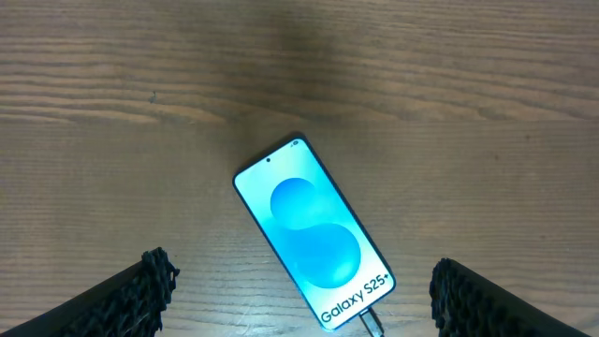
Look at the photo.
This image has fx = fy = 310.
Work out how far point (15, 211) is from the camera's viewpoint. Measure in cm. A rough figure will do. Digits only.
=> 26
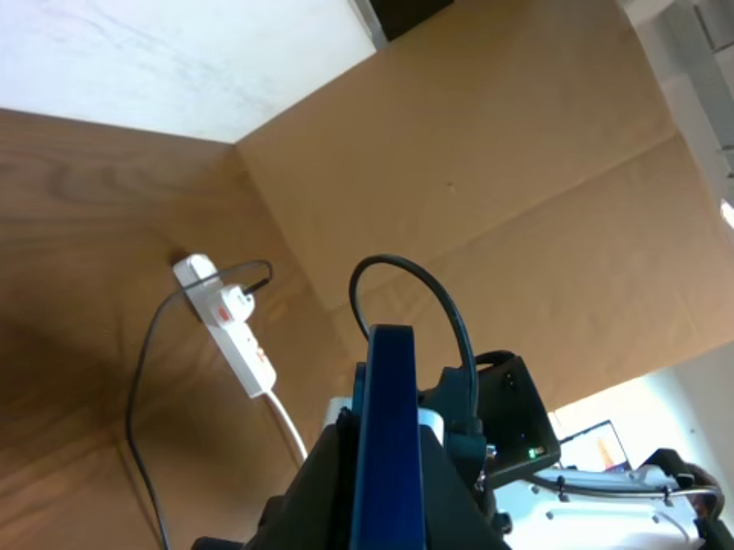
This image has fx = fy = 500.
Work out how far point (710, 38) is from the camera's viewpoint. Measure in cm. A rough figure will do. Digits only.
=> 259
